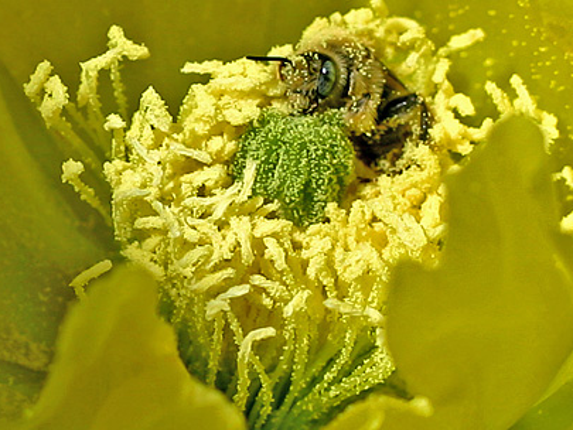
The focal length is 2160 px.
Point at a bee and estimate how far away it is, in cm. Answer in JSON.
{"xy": [354, 94], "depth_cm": 13.3}
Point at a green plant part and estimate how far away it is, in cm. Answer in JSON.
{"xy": [297, 161], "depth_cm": 13.1}
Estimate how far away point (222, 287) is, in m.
0.128
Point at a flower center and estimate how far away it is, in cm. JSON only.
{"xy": [280, 202], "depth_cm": 13.2}
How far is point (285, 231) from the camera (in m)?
0.130
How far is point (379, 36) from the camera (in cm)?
13.9
